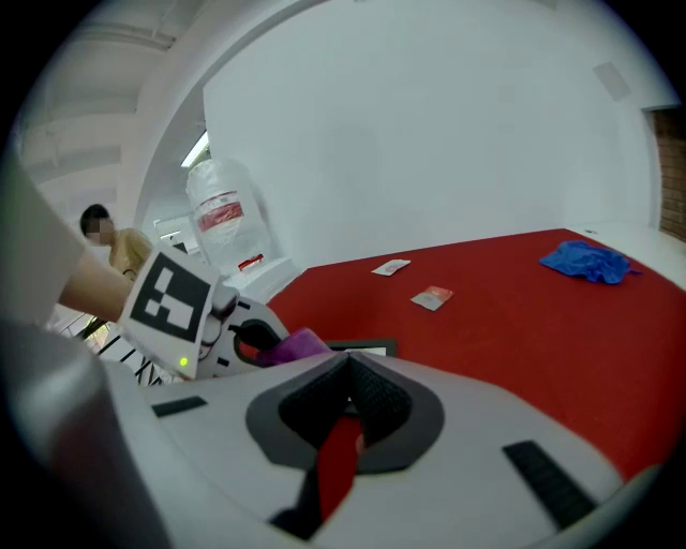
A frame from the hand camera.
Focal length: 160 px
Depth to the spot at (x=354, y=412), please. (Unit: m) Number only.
0.144
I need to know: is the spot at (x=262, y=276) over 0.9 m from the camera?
No.
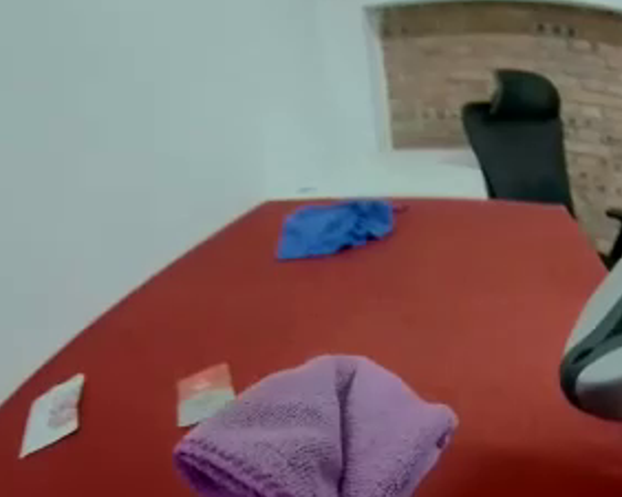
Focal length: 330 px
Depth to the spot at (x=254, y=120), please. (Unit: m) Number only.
0.984
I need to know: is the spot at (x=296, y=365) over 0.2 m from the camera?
Yes.
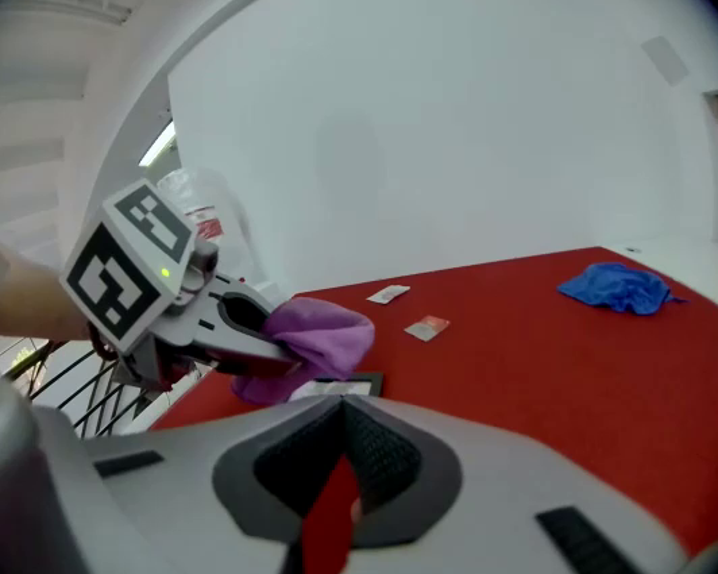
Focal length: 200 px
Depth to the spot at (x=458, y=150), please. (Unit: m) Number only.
0.526
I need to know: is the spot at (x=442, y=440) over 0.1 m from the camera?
No.
